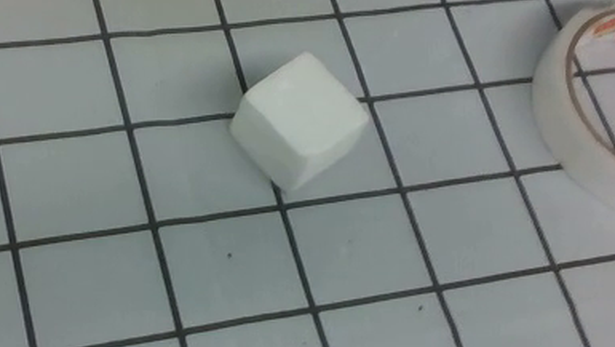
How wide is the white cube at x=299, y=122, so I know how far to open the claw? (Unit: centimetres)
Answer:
I'd say 4.4 cm.
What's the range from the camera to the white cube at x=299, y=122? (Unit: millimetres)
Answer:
Its depth is about 359 mm.
